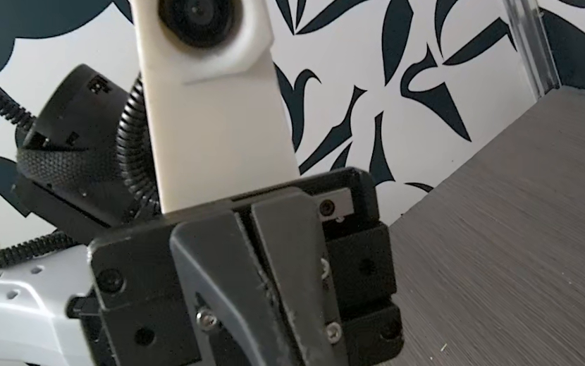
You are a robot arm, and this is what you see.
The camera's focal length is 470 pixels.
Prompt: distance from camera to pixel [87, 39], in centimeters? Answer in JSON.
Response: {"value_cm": 62.2}

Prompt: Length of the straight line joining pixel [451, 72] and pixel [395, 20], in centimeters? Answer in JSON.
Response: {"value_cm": 12.4}

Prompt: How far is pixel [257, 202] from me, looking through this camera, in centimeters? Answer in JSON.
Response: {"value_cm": 15.0}

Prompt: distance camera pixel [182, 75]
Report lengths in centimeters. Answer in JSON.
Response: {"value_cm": 13.3}

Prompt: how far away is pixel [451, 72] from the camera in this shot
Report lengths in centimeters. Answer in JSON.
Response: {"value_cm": 75.1}

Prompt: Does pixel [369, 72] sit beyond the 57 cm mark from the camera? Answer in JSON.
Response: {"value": true}

